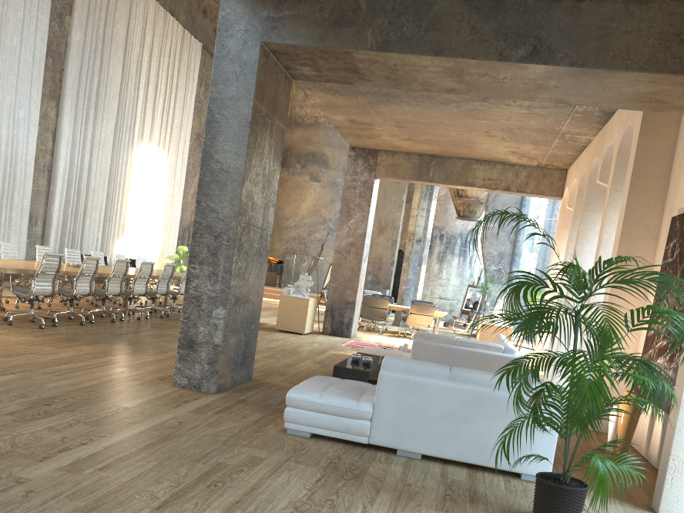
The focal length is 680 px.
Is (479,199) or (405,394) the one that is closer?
(405,394)

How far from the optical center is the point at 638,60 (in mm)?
5782

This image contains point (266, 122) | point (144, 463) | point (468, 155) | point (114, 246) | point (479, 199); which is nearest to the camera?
point (144, 463)

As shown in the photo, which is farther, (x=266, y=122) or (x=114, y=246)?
(x=114, y=246)

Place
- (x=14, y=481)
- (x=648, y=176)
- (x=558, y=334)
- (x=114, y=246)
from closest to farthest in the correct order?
(x=14, y=481) < (x=648, y=176) < (x=558, y=334) < (x=114, y=246)

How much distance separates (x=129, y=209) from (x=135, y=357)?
14.4 metres

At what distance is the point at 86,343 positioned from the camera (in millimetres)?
8218

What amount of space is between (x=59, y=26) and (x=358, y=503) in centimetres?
1675

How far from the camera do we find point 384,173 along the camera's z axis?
45.6 feet

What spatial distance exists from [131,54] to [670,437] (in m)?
19.3

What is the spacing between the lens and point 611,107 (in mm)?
6837

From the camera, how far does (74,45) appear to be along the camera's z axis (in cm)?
1765

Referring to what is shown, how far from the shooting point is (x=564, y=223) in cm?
1328

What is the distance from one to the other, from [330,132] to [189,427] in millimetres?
23929

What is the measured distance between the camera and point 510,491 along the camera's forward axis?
4514 millimetres

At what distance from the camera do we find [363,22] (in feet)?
20.4

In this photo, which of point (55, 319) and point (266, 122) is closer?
point (266, 122)

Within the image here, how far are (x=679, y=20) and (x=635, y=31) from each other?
332 mm

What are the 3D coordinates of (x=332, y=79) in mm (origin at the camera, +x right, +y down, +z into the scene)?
(-104, -1809, 7246)

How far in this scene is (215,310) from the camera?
20.8ft

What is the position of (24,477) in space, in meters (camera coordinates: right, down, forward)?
(-1.68, 1.16, 3.43)

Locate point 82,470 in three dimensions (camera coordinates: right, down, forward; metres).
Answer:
(-1.46, 1.20, 3.67)

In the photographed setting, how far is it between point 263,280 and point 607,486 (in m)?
4.54
